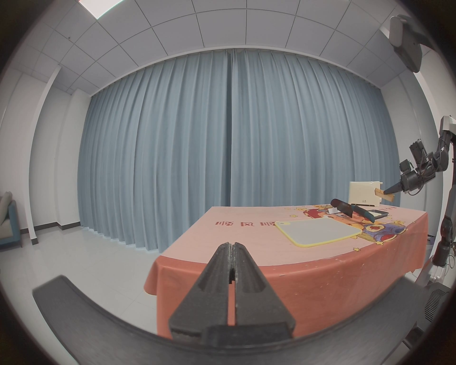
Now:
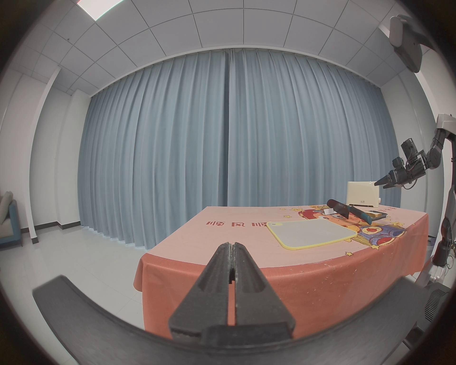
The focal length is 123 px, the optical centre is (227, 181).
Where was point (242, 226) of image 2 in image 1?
[251, 225]
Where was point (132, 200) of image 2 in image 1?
[133, 200]
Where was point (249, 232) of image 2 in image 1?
[259, 232]
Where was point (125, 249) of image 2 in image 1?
[126, 250]
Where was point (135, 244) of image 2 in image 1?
[135, 245]
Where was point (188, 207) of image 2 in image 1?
[190, 207]
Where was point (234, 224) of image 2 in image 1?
[243, 223]
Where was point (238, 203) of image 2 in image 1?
[241, 203]
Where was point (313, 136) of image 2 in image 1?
[315, 137]
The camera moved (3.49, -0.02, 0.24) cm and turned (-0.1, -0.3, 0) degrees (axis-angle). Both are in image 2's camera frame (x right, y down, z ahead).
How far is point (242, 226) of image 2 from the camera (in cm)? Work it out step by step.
Match in image 1: (251, 225)
Lens distortion: small
With the camera's turn undone = (251, 225) rotated by (0.1, 0.3, 0) degrees = (252, 225)
Shift in x = 252 - 242 = 10 px
Pixels from centre = 252 - 227 = 25 px
Depth = (focal length * move right - pixels from centre * move ahead) / shift = (123 * 3.49 - 25 * 0.24) / 10 = (429.27 - 6) / 10 = 423.27 / 10 = 42.3 cm
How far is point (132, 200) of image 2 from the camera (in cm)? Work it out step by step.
Match in image 1: (133, 200)
Lens distortion: too large to triangulate
Depth ≈ 133.5 cm
